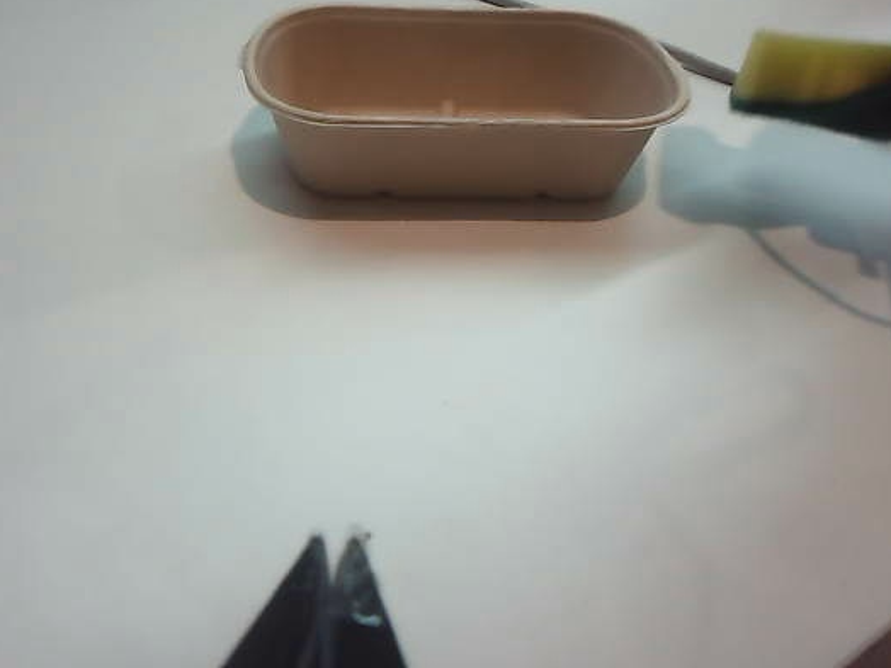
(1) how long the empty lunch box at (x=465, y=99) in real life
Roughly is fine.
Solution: 171 mm
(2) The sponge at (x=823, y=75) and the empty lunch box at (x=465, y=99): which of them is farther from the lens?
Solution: the empty lunch box
